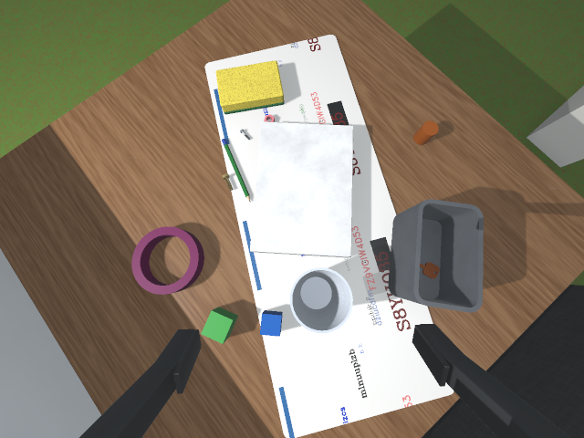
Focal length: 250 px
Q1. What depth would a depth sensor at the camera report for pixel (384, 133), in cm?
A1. 43.6 centimetres

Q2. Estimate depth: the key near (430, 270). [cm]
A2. 38.3 centimetres

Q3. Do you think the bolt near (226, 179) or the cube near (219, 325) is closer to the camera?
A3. The cube

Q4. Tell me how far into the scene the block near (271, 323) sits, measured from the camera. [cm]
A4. 35.2 centimetres

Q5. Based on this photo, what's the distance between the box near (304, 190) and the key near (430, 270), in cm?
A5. 22.8 centimetres

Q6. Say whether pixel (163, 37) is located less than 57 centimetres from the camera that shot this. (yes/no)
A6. No

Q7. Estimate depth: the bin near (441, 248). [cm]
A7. 39.1 centimetres

